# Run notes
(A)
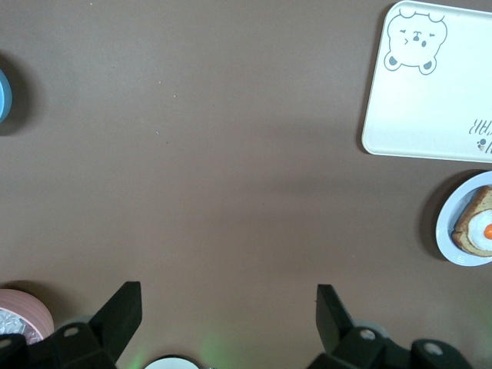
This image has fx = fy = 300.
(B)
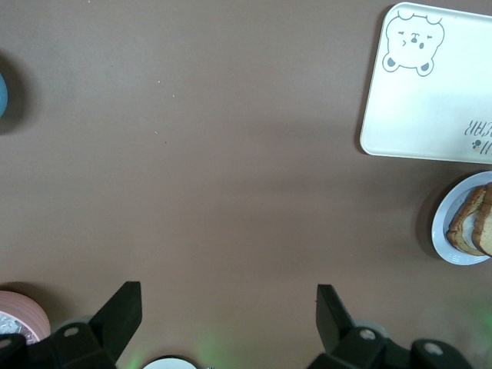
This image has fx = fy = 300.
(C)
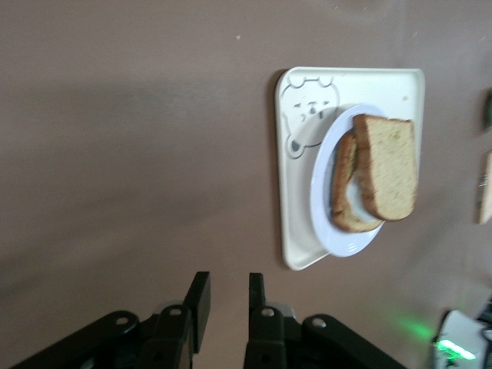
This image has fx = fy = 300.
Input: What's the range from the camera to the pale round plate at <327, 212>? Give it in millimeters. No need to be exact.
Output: 421
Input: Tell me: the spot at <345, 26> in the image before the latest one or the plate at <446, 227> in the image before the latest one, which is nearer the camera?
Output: spot at <345, 26> in the image before the latest one
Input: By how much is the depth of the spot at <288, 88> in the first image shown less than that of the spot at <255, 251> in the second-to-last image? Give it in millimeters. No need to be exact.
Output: 89
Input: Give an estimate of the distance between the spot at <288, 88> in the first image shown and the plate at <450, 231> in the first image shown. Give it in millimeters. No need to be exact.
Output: 468
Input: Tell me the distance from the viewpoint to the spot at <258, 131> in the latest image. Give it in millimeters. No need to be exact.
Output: 344
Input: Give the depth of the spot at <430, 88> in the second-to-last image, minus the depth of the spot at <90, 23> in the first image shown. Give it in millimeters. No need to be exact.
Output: 102
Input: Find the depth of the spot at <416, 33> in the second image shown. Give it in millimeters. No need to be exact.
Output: 531
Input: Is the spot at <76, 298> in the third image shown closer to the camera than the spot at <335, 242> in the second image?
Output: yes
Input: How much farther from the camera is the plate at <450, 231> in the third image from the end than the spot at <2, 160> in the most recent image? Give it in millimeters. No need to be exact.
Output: 433
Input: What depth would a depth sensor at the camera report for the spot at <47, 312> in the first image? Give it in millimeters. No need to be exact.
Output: 561
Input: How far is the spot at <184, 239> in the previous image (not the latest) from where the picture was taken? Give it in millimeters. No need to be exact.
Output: 587
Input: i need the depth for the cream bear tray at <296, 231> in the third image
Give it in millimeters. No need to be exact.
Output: 414
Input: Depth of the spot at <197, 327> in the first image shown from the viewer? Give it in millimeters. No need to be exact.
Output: 653
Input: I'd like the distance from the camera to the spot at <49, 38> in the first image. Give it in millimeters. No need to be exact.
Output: 463
